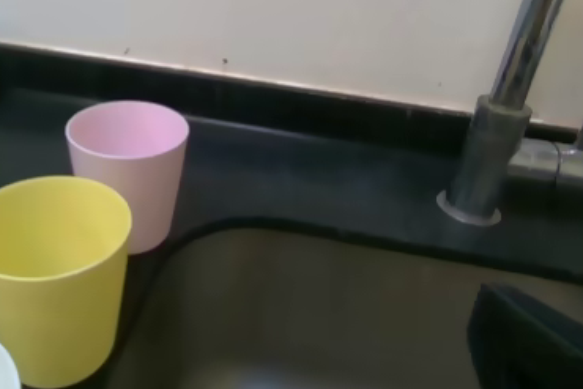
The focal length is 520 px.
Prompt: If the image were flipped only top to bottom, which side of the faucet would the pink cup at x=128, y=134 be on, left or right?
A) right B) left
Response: B) left

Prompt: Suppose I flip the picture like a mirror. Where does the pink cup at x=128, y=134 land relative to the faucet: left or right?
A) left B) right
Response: B) right

